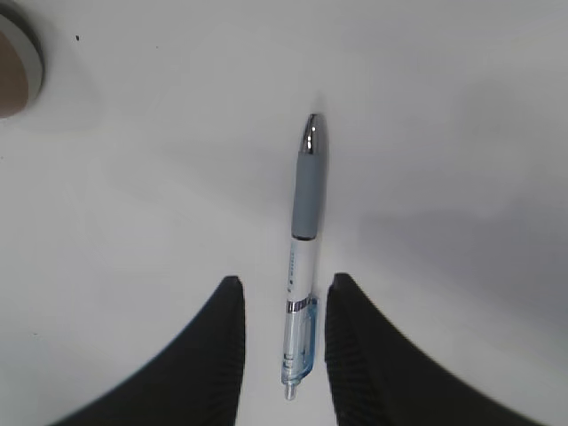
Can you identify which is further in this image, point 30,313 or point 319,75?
point 30,313

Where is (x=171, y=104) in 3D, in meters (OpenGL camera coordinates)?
(-0.053, 0.043, -0.203)

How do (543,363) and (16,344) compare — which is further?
(16,344)

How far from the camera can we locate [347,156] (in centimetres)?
18.8

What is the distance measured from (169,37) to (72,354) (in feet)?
0.69

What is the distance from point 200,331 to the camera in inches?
3.42

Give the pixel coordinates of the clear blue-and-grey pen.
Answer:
(302, 267)

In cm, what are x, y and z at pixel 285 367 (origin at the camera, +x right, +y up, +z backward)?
(0.0, -8.7, -22.3)

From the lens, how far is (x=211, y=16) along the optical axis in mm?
185

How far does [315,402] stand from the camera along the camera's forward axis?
23.8cm

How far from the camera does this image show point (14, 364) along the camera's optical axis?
0.30 m

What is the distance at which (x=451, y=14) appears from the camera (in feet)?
0.53

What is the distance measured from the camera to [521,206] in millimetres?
176

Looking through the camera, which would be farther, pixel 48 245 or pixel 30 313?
pixel 30 313

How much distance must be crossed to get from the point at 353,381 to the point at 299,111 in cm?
12.5

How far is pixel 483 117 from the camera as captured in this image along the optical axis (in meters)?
0.17

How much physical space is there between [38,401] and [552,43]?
0.37 m
